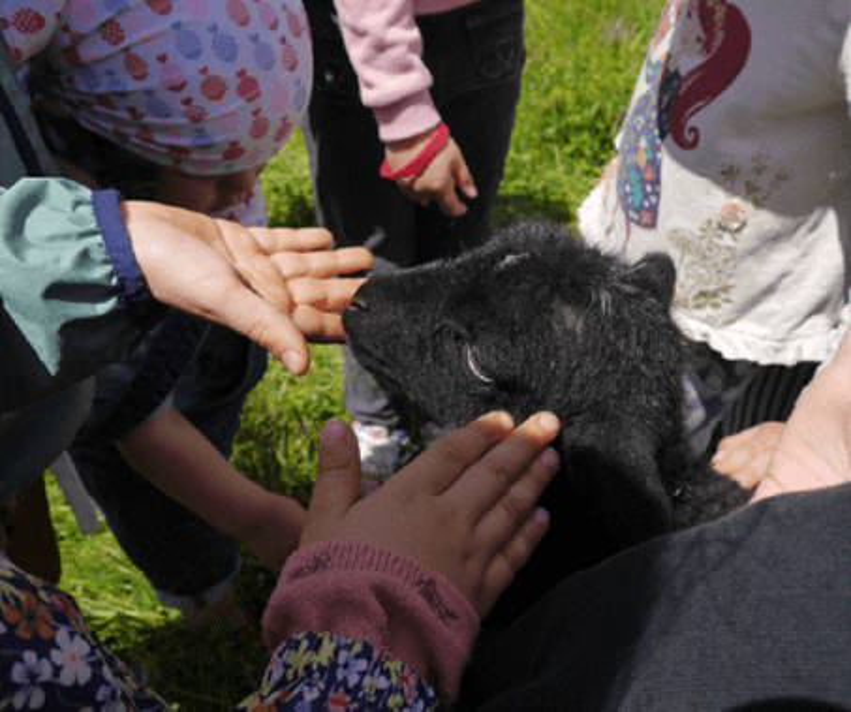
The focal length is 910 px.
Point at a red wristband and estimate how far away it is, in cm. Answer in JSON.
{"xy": [421, 156], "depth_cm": 64.7}
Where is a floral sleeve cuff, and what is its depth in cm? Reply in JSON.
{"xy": [376, 607], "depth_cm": 35.8}
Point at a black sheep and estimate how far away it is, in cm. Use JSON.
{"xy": [558, 367], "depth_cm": 51.2}
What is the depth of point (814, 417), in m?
0.449
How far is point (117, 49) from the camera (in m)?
0.454
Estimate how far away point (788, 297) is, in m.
0.593
